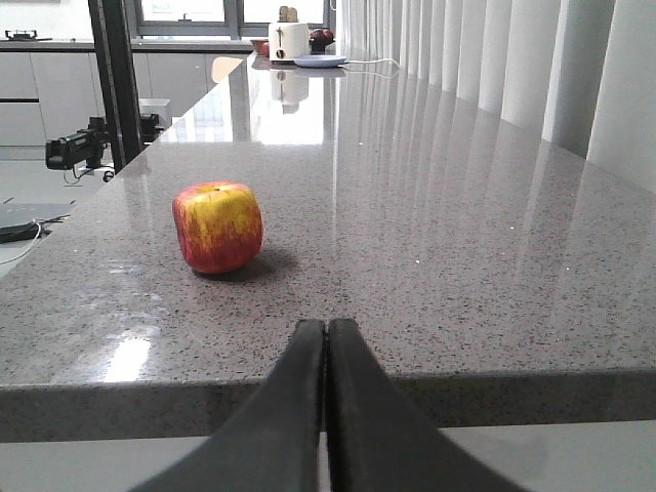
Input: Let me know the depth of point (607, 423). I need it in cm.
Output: I'd say 29.9 cm.
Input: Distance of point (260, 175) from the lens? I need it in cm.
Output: 63.8 cm.
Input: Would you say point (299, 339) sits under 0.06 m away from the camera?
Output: No.
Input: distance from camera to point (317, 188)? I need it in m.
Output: I'd estimate 0.590 m.
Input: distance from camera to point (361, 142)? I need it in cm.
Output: Roughly 78.6 cm from the viewpoint.
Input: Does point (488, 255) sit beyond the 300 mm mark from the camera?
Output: Yes.
